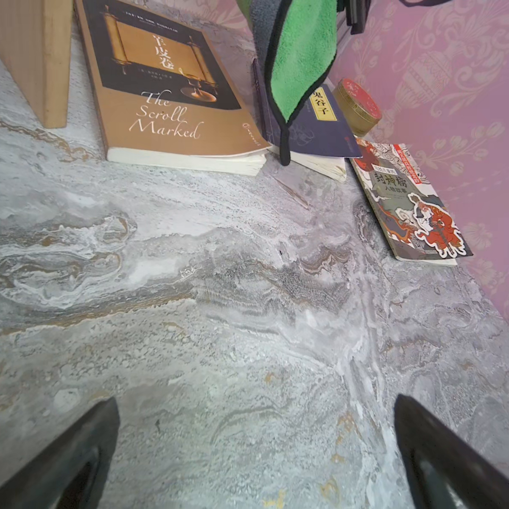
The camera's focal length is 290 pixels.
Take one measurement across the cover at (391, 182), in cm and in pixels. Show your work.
Actual span ~ 22.7 cm
Opposite edges: (367, 141), (437, 259)
Span in the image = sqrt((437 - 367)**2 + (259 - 141)**2) = 137 px
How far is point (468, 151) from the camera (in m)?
0.515
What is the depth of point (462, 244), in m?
0.445
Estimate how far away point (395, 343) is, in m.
0.292
